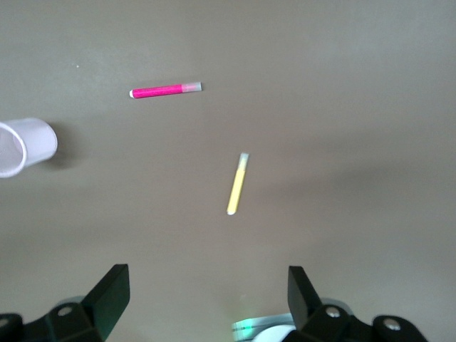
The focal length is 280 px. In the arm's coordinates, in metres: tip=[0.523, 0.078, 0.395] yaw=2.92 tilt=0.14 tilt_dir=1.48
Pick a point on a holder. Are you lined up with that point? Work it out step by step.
Holder: at (25, 145)
Where the gripper would land: (218, 151)
Error right in the image ≈ -0.313 m
Error up in the image ≈ 0.033 m
Image right, in the arm's axes = (cos(yaw), sin(yaw)) = (cos(2.92), sin(2.92)) = (-0.976, 0.220)
Image up, in the arm's axes = (-sin(yaw), cos(yaw)) = (-0.220, -0.976)
Move = error right × image right + error up × image up = -0.313 × (-0.976, 0.220) + 0.033 × (-0.220, -0.976) = (0.298, -0.101) m
Target = tip + move = (0.523, 0.078) + (0.298, -0.101) = (0.821, -0.023) m
Distance to move = √(0.298² + (-0.101)²) = 0.315 m
Lined up (within 0.02 m)? 0.315 ≥ 0.02, so no
